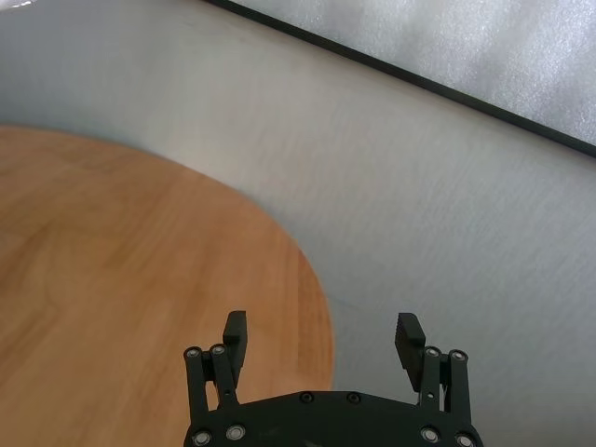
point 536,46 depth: 401 mm
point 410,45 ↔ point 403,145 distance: 125 mm
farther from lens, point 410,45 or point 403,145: point 403,145
